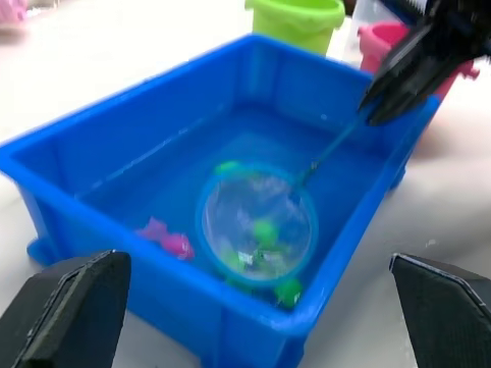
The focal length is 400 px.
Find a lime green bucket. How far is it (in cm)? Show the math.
Pixel: (305, 21)
Endpoints: (253, 25), (340, 25)
Span in the image = 340 - 253 = 87 px
Actual span ≈ 10.0 cm
Distance = focal length · actual span / span in the image = 400 · 10.0 / 87 = 46.0 cm
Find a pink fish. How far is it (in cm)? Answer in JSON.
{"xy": [175, 243], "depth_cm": 26.3}
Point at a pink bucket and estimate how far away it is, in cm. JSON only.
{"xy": [379, 37], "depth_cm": 46.1}
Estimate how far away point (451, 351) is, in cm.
7.4
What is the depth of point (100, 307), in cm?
7.6
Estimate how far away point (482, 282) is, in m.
0.07
